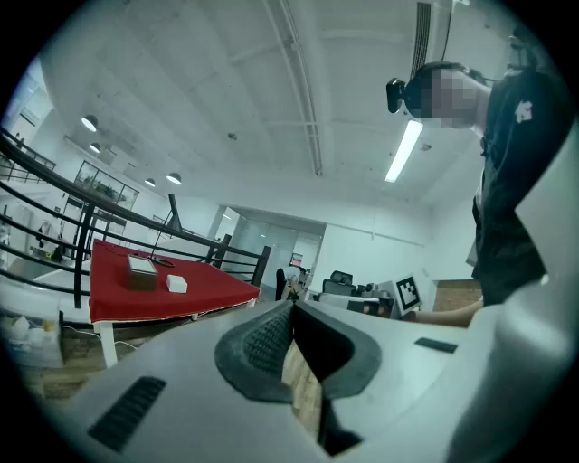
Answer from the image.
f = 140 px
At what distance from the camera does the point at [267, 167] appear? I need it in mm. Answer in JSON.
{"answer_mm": 3878}
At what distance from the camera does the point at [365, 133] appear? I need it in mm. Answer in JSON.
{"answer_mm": 1916}
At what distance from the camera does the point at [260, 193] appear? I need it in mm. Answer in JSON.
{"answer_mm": 3671}
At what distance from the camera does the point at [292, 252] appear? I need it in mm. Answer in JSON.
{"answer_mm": 4862}
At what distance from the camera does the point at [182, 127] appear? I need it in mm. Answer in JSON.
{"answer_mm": 2670}
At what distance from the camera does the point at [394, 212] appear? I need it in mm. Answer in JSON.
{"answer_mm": 2727}
